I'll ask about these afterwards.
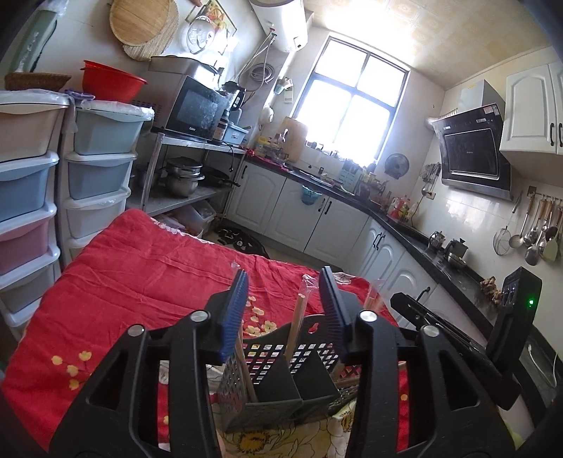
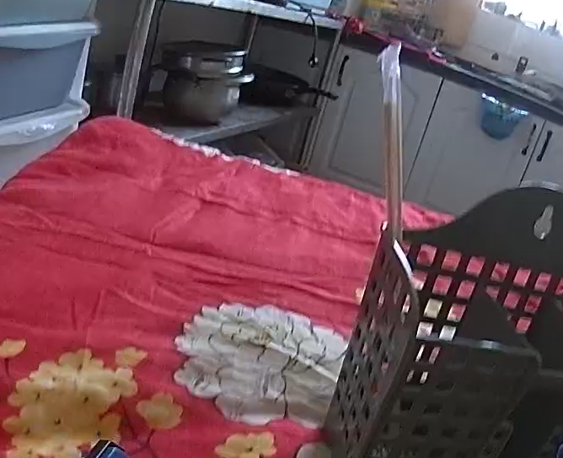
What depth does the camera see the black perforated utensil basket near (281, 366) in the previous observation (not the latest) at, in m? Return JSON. {"value_m": 0.21}
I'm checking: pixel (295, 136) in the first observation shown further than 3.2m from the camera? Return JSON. {"value": false}
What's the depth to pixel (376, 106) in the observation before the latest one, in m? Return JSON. {"value_m": 2.19}
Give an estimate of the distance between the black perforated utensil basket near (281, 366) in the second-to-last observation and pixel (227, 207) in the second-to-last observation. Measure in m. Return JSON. {"value_m": 1.94}
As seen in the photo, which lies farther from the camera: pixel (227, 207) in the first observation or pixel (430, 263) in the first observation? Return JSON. {"value": "pixel (227, 207) in the first observation"}
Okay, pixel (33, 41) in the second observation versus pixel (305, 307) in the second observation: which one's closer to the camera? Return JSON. {"value": "pixel (305, 307) in the second observation"}
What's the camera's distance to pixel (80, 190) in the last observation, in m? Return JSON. {"value_m": 0.46}
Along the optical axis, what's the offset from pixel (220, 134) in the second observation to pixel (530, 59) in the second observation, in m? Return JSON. {"value_m": 0.78}
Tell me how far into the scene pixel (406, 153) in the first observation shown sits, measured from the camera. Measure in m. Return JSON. {"value_m": 2.16}
